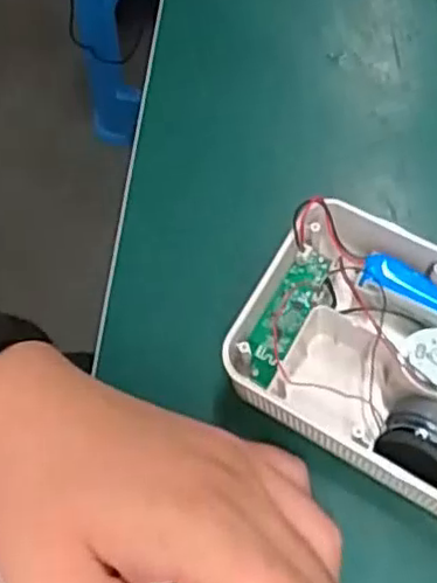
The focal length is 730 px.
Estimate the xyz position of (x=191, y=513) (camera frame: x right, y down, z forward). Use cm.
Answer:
(-0.9, 7.4, 27.3)

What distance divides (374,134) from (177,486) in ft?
0.766

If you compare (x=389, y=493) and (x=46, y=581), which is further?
(x=389, y=493)

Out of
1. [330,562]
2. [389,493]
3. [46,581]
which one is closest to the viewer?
[46,581]

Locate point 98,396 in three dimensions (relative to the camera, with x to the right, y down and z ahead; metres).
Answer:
(-0.051, 0.042, 0.327)

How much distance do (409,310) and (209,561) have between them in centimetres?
14.7

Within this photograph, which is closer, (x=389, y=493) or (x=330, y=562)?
(x=330, y=562)

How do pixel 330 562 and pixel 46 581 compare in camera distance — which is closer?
pixel 46 581

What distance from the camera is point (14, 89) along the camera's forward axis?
1.642 m

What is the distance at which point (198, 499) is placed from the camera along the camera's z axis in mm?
280

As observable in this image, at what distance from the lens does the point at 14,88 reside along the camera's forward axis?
5.351ft

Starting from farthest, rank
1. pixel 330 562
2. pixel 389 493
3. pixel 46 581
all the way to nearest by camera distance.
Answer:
pixel 389 493 > pixel 330 562 > pixel 46 581

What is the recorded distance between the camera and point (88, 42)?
3.415ft

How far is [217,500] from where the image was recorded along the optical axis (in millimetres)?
282

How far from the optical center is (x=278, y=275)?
0.362 meters

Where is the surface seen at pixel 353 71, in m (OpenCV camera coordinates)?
(0.083, -0.135, 0.433)

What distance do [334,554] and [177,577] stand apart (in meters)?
0.071

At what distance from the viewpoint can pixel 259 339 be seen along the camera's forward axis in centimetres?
36.1

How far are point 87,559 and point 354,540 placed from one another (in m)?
0.127

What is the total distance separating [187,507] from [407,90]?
271 mm

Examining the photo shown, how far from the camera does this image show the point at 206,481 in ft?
0.948

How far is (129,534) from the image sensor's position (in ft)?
0.888

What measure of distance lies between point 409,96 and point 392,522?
0.754 ft
